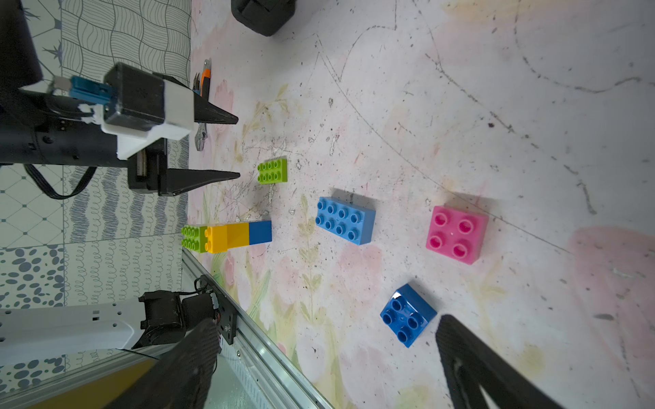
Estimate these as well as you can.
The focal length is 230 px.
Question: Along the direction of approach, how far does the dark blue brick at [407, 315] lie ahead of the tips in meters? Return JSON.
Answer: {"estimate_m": 0.07}

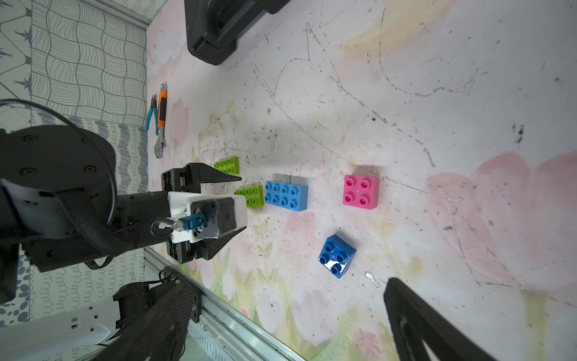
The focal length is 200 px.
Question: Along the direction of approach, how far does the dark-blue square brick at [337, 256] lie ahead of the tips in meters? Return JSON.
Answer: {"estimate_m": 0.11}

